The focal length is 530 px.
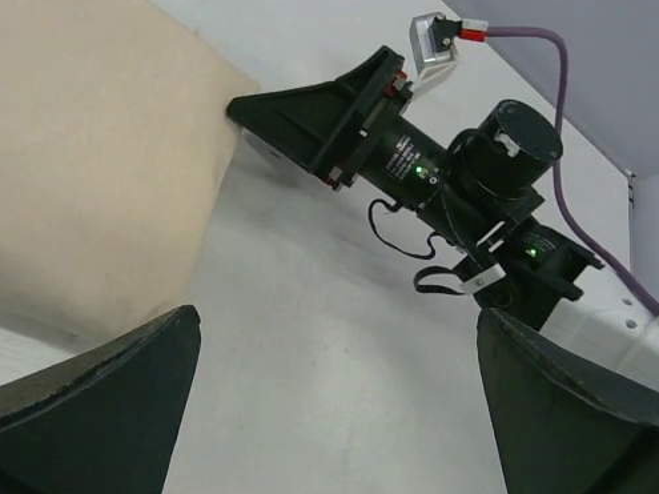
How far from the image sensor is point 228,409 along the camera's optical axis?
0.404 metres

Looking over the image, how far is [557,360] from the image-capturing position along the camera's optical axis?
100mm

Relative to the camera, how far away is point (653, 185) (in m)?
1.013

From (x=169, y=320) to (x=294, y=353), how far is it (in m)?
0.325

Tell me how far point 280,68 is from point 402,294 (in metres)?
0.251

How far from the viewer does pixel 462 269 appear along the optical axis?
383 millimetres

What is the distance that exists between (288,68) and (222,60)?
12.8cm

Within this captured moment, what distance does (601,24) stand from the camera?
0.746 m

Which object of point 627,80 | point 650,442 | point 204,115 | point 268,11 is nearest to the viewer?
point 650,442

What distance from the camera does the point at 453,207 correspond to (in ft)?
1.221

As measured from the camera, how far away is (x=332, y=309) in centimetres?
48.0

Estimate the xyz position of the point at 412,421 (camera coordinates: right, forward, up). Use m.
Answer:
(0.081, 0.508, -0.172)

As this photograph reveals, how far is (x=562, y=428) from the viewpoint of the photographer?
8.7 cm

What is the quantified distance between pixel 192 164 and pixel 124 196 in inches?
2.06

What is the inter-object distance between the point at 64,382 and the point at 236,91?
33.1 cm

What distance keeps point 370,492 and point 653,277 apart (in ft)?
2.485

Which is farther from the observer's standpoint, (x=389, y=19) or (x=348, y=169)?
(x=389, y=19)

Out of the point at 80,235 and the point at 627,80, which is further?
the point at 627,80

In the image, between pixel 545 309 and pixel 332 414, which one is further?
pixel 332 414

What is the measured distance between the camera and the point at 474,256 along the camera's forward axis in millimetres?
368

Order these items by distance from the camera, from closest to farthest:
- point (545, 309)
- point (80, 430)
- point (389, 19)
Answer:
point (80, 430) → point (545, 309) → point (389, 19)

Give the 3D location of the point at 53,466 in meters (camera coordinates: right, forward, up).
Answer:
(-0.042, 0.080, -0.033)

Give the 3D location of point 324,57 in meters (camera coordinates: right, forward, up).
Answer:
(-0.005, 0.537, 0.192)
